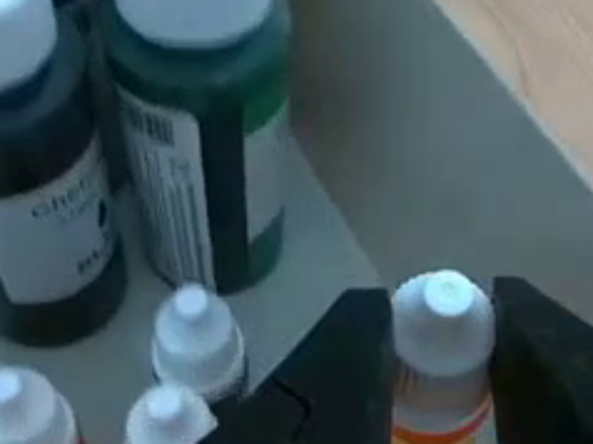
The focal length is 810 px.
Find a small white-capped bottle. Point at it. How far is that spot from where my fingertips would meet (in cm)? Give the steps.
Where the fingertips would meet: at (439, 310), depth ≈ 10.9 cm
Small white-capped bottle: at (198, 342), depth ≈ 14.6 cm
Forward = object depth − fingertip depth = 14.6 − 10.9 = 3.7 cm
Right of the fingertips ≈ -4.0 cm
Down from the fingertips ≈ 1.2 cm
Straight-line distance = √(forward² + right² + down²) = √(3.7² + (-4.0)² + 1.2²) = 5.6 cm
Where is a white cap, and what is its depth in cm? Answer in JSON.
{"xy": [170, 425], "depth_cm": 13.2}
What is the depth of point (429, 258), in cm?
18.7
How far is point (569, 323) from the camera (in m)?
0.091
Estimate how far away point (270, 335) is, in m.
0.196
